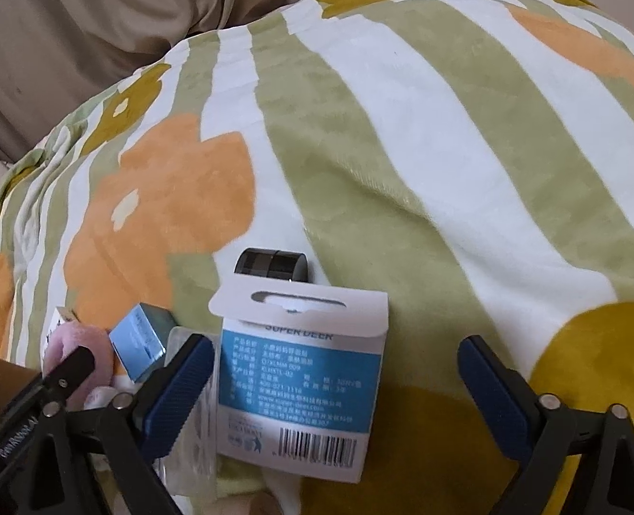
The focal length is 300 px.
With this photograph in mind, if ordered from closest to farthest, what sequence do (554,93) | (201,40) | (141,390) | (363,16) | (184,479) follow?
1. (141,390)
2. (184,479)
3. (554,93)
4. (363,16)
5. (201,40)

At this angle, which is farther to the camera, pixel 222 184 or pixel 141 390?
pixel 222 184

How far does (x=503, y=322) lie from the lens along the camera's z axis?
4.59 inches

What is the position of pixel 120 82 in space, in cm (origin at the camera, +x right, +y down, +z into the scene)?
(-52.3, -45.3, 53.9)

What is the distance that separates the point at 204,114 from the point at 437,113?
24.2cm

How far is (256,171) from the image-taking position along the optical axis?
0.20m

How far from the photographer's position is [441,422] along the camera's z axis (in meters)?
0.10

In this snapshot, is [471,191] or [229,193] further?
[229,193]

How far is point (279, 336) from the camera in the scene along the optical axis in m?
0.11

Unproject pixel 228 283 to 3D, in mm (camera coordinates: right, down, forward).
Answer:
(-39, 11, 126)

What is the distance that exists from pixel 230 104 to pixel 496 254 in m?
0.28

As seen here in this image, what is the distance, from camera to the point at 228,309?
11.6 centimetres

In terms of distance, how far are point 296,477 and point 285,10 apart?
2.303ft

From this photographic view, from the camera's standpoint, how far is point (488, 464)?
0.09 m

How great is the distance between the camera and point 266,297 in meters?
0.12

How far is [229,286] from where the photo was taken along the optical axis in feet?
0.41

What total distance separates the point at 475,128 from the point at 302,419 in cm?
19.8
